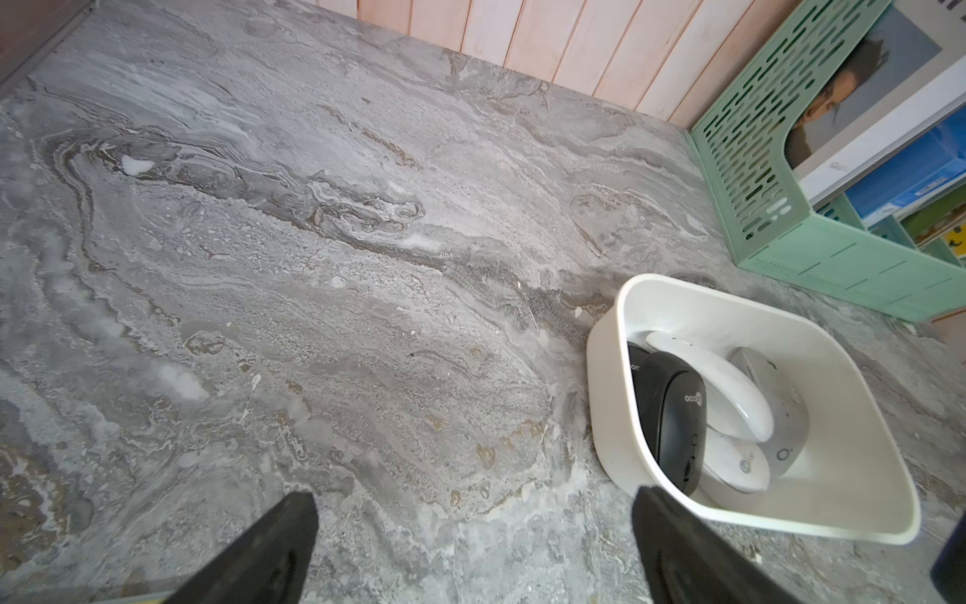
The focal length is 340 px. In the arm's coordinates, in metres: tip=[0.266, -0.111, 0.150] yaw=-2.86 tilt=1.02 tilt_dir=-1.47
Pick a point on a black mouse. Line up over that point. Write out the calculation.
Black mouse: pixel (669, 384)
Where the gripper would land: (413, 511)
Offset right in the picture ≈ 0.157 m
Offset up in the picture ≈ 0.069 m
Picture right, in the arm's axes = (cos(yaw), sin(yaw)) = (cos(-2.86), sin(-2.86)) = (-0.961, -0.278)
Picture up, in the arm's axes = (-sin(yaw), cos(yaw)) = (0.278, -0.961)
Move = offset right · picture right + offset up · picture up = 0.157 · (-0.961, -0.278) + 0.069 · (0.278, -0.961) = (-0.132, -0.110) m
Target = tip + move = (0.266, -0.111) + (-0.132, -0.110) = (0.134, -0.221) m
Distance to move = √((-0.132)² + (-0.110)²) = 0.172 m
Lined up already (within 0.02 m)? 0.172 ≥ 0.02, so no
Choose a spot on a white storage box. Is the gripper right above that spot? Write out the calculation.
White storage box: pixel (847, 489)
Where the gripper would land: (413, 511)
Offset right in the picture ≈ 0.356 m
Offset up in the picture ≈ 0.015 m
Picture right, in the arm's axes = (cos(yaw), sin(yaw)) = (cos(-2.86), sin(-2.86)) = (-0.961, -0.278)
Picture up, in the arm's axes = (-sin(yaw), cos(yaw)) = (0.278, -0.961)
Move = offset right · picture right + offset up · picture up = 0.356 · (-0.961, -0.278) + 0.015 · (0.278, -0.961) = (-0.338, -0.113) m
Target = tip + move = (0.266, -0.111) + (-0.338, -0.113) = (-0.072, -0.224) m
Distance to move = √((-0.338)² + (-0.113)²) = 0.356 m
Lined up (within 0.02 m)? 0.356 ≥ 0.02, so no
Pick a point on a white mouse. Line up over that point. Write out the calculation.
White mouse: pixel (739, 411)
Where the gripper would land: (413, 511)
Offset right in the picture ≈ 0.227 m
Offset up in the picture ≈ 0.058 m
Picture right, in the arm's axes = (cos(yaw), sin(yaw)) = (cos(-2.86), sin(-2.86)) = (-0.961, -0.278)
Picture up, in the arm's axes = (-sin(yaw), cos(yaw)) = (0.278, -0.961)
Move = offset right · picture right + offset up · picture up = 0.227 · (-0.961, -0.278) + 0.058 · (0.278, -0.961) = (-0.202, -0.119) m
Target = tip + move = (0.266, -0.111) + (-0.202, -0.119) = (0.064, -0.230) m
Distance to move = √((-0.202)² + (-0.119)²) = 0.234 m
Lined up already (within 0.02 m)? 0.234 ≥ 0.02, so no
